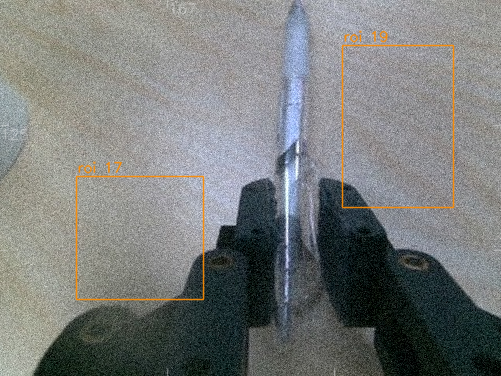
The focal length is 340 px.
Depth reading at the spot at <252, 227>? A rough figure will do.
76 mm
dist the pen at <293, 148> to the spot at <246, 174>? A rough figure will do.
29 mm
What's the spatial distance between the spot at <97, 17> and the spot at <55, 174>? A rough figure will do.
102 mm
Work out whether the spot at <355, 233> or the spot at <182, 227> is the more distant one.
The spot at <182, 227>
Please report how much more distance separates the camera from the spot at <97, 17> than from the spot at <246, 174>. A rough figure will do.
66 mm
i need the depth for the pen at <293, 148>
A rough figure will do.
105 mm
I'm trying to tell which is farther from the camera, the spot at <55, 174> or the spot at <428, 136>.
The spot at <55, 174>
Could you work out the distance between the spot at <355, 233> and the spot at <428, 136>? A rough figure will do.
72 mm
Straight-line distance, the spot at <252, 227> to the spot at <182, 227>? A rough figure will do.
54 mm
